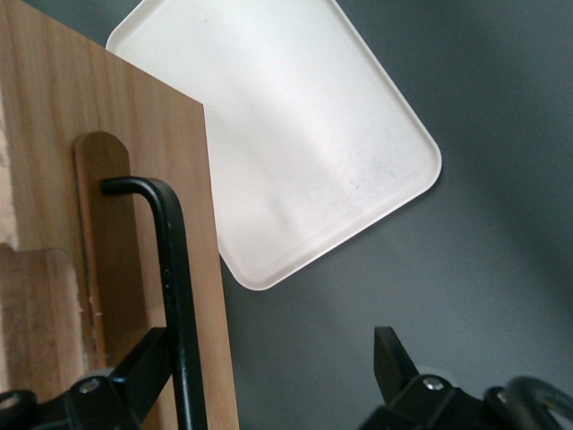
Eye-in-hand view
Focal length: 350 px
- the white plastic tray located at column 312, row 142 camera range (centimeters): 39
